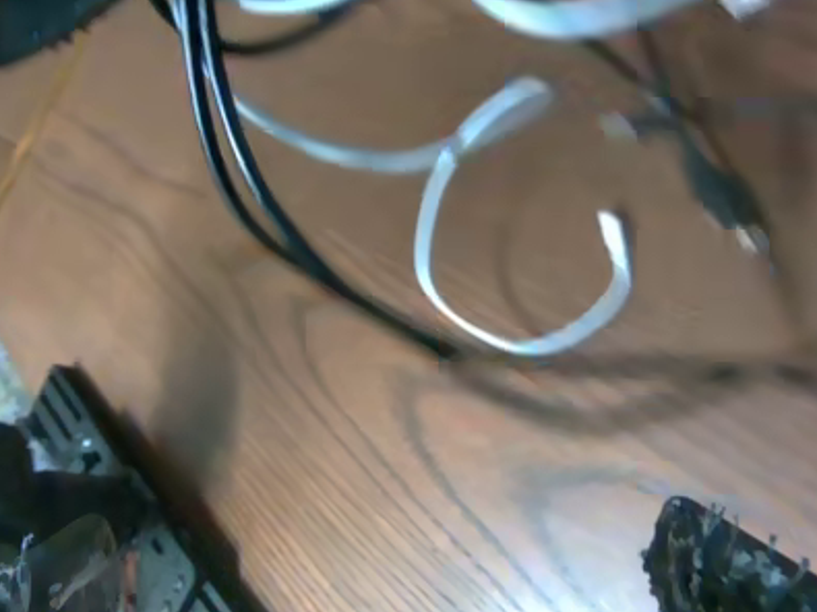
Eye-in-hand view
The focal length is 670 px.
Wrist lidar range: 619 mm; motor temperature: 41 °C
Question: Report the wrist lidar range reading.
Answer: 619 mm

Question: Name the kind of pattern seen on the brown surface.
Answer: Wavy wood grain

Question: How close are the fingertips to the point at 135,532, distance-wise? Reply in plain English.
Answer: The straight-line distance between the gripper tips and the point at 135,532 is 0.409 m.

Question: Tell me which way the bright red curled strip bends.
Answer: The curled strip is white, not red.

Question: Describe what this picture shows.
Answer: A blurry view of a brown wooden surface with black cables and a curled white strip lying on it, and dark gripper parts at the lower edges.

